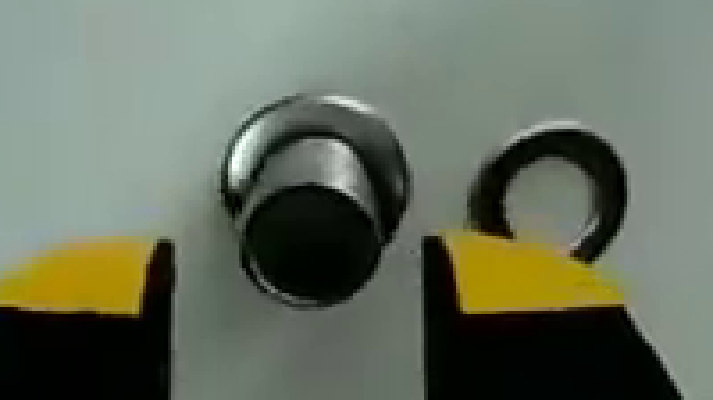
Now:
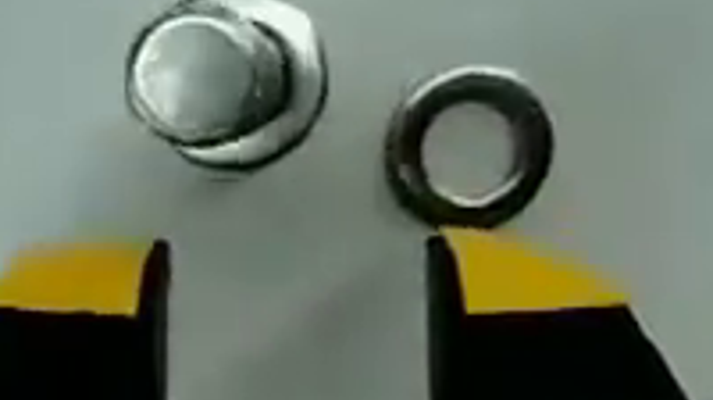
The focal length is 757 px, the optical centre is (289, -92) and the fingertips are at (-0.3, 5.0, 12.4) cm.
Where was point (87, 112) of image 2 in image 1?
[126, 171]
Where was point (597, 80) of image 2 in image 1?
[649, 108]
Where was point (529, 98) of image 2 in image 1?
[602, 147]
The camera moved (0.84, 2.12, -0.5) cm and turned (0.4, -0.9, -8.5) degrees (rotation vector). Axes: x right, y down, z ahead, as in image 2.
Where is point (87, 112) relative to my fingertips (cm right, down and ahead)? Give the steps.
In image 1: (126, 171)
Lens distortion: too large to triangulate
Depth by eye ≈ 15.6 cm
Right of the camera ≈ -4.4 cm
Down from the camera ≈ 4.4 cm
From the fingertips = (right, down, depth) - fingertips = (-4.4, 4.4, 15.6) - (-0.3, 5.0, 12.4) = (-4.1, -0.6, 3.2) cm
Between the fingers? no
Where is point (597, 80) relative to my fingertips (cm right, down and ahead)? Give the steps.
In image 1: (649, 108)
Lens distortion: too large to triangulate
Depth by eye ≈ 15.4 cm
Right of the camera ≈ 6.8 cm
Down from the camera ≈ 3.8 cm
From the fingertips = (right, down, depth) - fingertips = (6.8, 3.8, 15.4) - (-0.3, 5.0, 12.4) = (7.1, -1.2, 3.0) cm
Between the fingers? no
